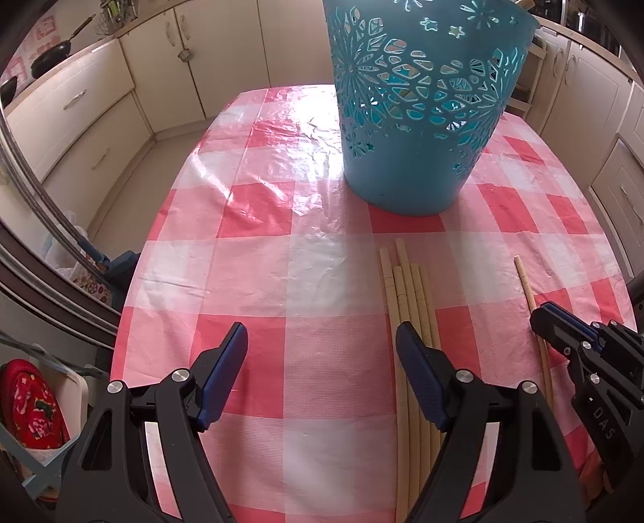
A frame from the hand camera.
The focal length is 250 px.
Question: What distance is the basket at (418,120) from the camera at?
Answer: 4.0 inches

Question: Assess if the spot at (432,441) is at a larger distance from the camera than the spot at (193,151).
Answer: No

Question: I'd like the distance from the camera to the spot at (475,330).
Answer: 4.8 inches

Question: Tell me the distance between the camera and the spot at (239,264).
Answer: 6.0 inches

